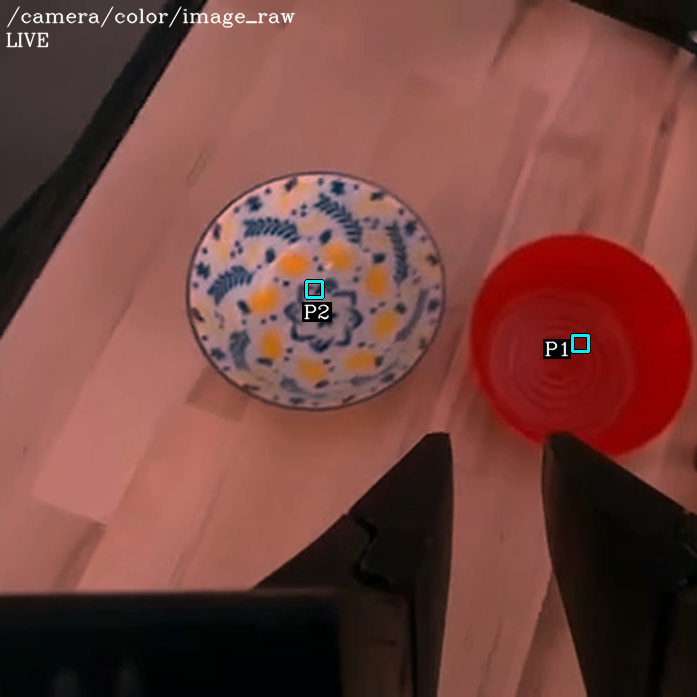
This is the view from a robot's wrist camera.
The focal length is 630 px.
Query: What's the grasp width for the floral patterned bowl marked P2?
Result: about 12.0 centimetres
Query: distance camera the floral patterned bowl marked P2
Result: about 34.6 centimetres
